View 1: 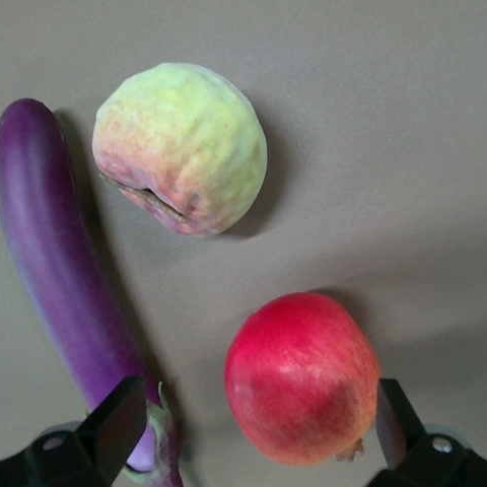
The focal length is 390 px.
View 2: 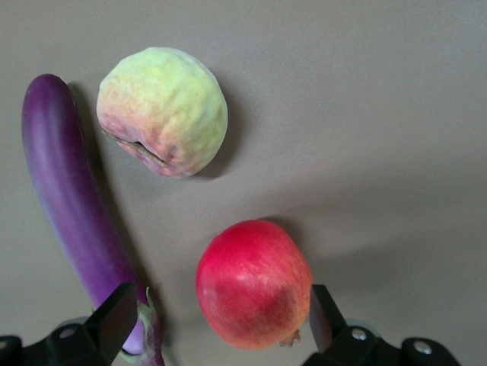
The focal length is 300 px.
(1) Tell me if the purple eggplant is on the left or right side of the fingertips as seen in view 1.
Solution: left
